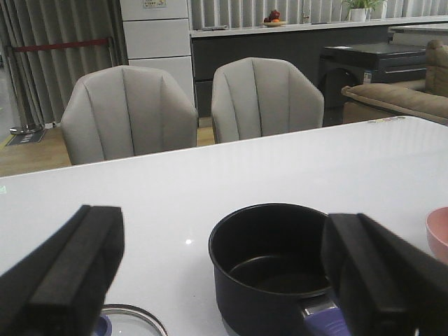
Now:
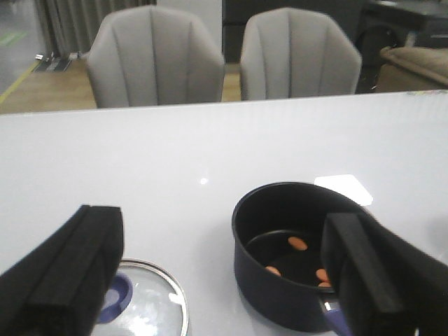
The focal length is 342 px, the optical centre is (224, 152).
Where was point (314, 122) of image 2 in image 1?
[286, 155]
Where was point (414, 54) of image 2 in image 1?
[372, 90]
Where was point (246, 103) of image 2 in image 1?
[221, 144]
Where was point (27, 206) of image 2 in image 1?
[1, 264]
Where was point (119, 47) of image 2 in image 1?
[92, 107]
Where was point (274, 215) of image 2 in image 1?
[253, 241]
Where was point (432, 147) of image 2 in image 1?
[398, 165]
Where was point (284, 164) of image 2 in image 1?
[261, 196]
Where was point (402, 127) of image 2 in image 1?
[368, 151]
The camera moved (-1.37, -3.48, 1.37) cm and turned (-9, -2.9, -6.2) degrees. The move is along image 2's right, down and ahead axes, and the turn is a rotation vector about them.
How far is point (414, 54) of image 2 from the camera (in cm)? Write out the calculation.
In image 1: (372, 90)
Lens distortion: small
Without the rotation = (372, 90) rotated by (9, 2.9, 6.2) degrees = (409, 49)
Disparity in x = 409 - 414 = -5 px, too small to triangulate
Depth by eye ≈ 163.6 cm
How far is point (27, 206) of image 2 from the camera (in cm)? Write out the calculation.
In image 1: (1, 264)
Lens distortion: small
Without the rotation = (1, 264) rotated by (9, 2.9, 6.2) degrees = (24, 183)
Disparity in y = 183 - 206 = -23 px
Pixels from centre = 183 - 152 = 31 px
Depth = (focal length · move down - pixels from centre · move ahead) / disparity = (342 · (-3.48) - 31 · 1.37) / (-23) = (-1190.16 - 42.47) / (-23) = -1232.63 / (-23) = 53.6 cm
